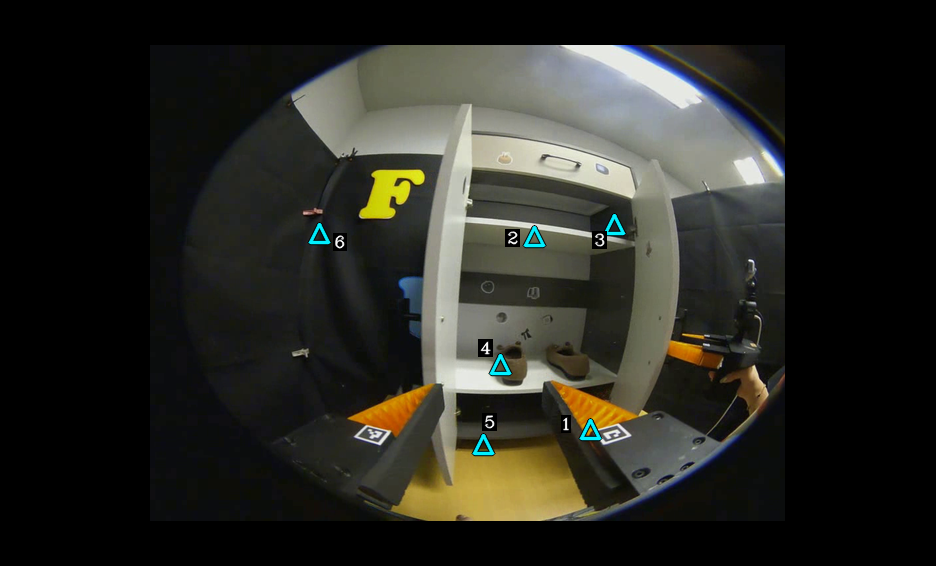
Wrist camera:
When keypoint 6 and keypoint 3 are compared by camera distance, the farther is keypoint 6.
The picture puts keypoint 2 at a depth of 548 millimeters.
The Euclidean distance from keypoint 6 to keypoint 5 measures 1199 millimeters.
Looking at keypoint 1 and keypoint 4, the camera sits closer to keypoint 1.
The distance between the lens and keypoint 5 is 514 millimeters.
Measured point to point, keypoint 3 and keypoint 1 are 696 millimeters apart.
